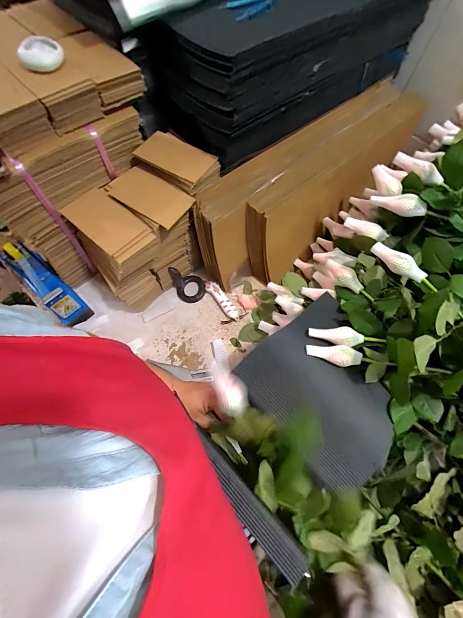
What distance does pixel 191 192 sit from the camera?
1.705 ft

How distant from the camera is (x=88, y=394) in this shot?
8.49 inches

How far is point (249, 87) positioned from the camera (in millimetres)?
439

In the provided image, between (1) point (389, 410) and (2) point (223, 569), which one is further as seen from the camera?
(1) point (389, 410)

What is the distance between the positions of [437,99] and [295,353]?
79.9 cm

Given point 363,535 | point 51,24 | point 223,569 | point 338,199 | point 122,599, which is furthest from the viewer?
point 338,199

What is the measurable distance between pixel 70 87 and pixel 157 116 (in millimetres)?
249

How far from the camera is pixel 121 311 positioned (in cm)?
65.8

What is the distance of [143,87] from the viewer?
0.472m

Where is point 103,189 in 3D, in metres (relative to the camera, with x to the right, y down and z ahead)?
(-0.237, -0.221, 0.520)

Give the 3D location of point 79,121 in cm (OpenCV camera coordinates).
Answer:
(-23.1, -28.5, 42.8)

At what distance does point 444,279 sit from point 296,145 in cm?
38.0

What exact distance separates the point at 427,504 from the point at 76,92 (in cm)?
79.1

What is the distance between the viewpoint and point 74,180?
48.7 centimetres

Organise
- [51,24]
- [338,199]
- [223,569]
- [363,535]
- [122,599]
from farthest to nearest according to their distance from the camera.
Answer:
[338,199]
[51,24]
[363,535]
[223,569]
[122,599]

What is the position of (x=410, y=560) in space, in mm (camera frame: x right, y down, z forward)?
(269, 378, 423)

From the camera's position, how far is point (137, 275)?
54.7 cm

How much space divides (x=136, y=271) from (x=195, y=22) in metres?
0.399

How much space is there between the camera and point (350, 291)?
52.0 centimetres

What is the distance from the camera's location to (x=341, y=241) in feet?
2.012

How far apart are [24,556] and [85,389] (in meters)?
0.098

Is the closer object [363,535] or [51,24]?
[363,535]

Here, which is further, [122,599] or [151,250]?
[151,250]
